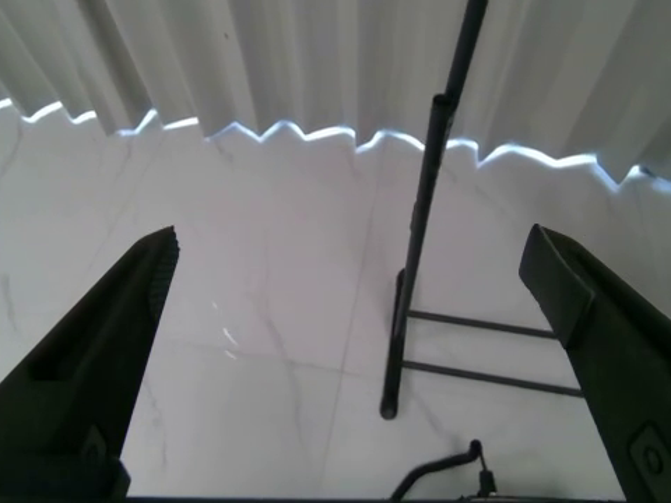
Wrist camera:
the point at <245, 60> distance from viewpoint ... 1261 millimeters.
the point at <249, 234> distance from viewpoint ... 1319 millimeters.
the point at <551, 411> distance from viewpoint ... 1079 millimeters.
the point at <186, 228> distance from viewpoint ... 1320 millimeters.
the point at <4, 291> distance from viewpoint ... 1215 millimeters.
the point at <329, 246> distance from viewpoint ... 1305 millimeters.
